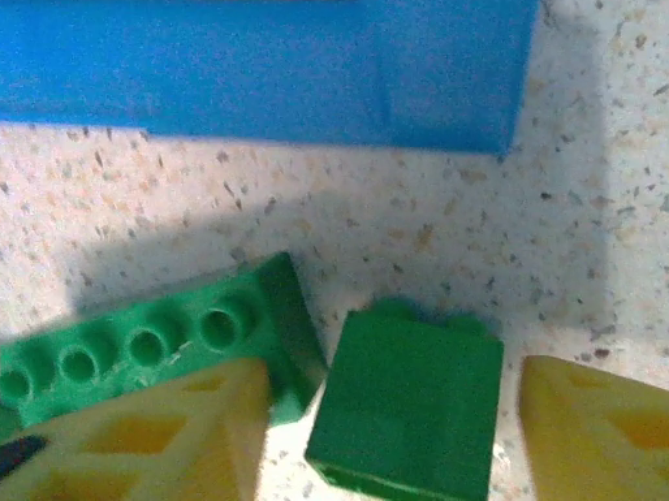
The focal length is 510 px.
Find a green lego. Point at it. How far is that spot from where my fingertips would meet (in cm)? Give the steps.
Where the fingertips would meet: pixel (393, 383), depth ≈ 9.3 cm
Green lego: pixel (249, 315), depth ≈ 9.9 cm
Ahead = object depth - fingertip depth = 9.9 - 9.3 = 0.6 cm
Right of the fingertips ≈ -2.8 cm
Down from the fingertips ≈ -1.1 cm
Total distance = sqrt(ahead^2 + right^2 + down^2) = sqrt(0.6^2 + (-2.8)^2 + (-1.1)^2) = 3.1 cm
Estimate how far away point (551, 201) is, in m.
0.104
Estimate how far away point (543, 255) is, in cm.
10.5
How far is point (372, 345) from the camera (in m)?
0.098
